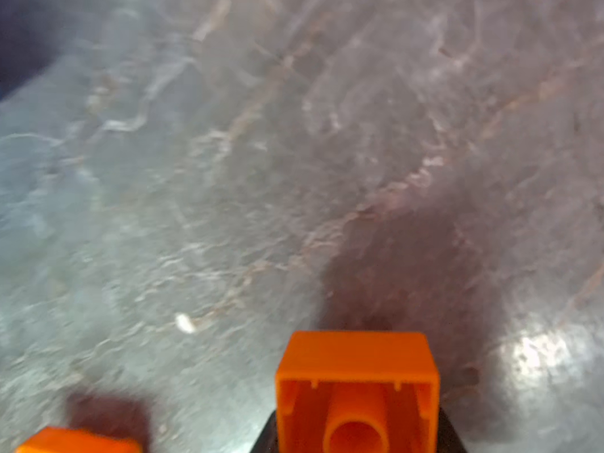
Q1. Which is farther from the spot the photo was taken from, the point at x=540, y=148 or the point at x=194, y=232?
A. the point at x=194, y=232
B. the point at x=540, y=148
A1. A

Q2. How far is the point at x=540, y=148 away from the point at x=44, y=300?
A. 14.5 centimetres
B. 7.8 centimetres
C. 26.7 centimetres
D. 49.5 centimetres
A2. A

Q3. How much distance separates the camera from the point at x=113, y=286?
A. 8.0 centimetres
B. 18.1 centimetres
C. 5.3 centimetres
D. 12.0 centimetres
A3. D

